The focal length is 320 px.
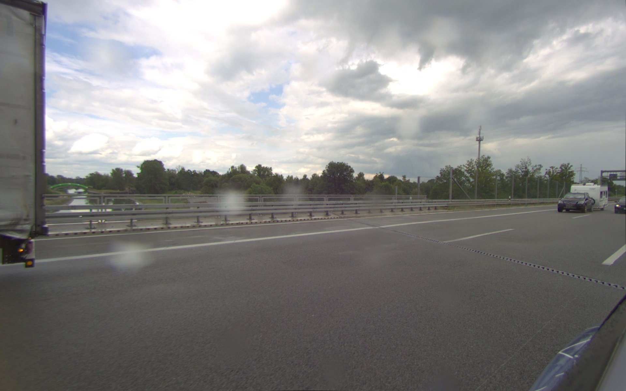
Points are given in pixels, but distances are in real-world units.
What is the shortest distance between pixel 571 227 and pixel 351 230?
32.6 ft

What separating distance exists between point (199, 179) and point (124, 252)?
231cm

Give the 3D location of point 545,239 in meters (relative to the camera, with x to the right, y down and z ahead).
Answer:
(7.38, 1.45, 10.09)

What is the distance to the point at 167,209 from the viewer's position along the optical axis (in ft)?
43.5

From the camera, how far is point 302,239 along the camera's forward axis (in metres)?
9.52

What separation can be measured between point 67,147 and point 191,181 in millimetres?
2663

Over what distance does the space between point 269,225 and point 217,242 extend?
15.0 ft

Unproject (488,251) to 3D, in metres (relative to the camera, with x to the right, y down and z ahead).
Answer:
(4.52, 1.44, 8.14)

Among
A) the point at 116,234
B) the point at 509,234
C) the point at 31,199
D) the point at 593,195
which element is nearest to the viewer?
the point at 31,199

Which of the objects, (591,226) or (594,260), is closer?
(594,260)

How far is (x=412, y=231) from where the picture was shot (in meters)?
12.0

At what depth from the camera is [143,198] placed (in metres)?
13.9

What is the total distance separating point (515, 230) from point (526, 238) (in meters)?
2.09

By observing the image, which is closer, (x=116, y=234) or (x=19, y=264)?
(x=19, y=264)

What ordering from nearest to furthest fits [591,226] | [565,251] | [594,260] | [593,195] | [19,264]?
[19,264] < [594,260] < [565,251] < [591,226] < [593,195]

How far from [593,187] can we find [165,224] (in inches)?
1515

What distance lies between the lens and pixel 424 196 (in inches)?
1129

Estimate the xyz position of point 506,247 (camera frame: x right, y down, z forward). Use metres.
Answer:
(5.25, 1.43, 8.62)

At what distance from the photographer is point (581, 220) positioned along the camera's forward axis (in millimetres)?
18343

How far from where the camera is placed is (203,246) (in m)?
8.29

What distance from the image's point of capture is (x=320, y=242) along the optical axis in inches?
359

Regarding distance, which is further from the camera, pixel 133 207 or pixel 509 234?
pixel 133 207

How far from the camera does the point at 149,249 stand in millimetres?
7732
